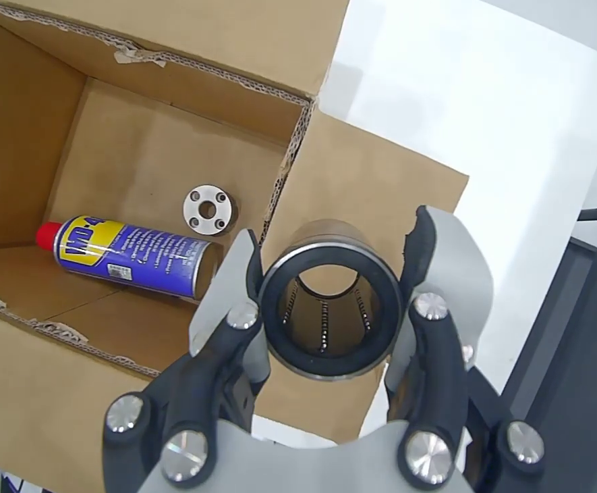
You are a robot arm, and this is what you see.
- Between the short metal cylinder at pixel (332, 310) and point (67, 272), which is at greater depth?
= point (67, 272)
- Between point (312, 242) and point (102, 288), which is at greater depth?
= point (102, 288)
- Between point (471, 351) and point (557, 147), which is at greater depth?
= point (557, 147)
- Between point (503, 224) and point (153, 437), which is at greater depth?
= point (503, 224)
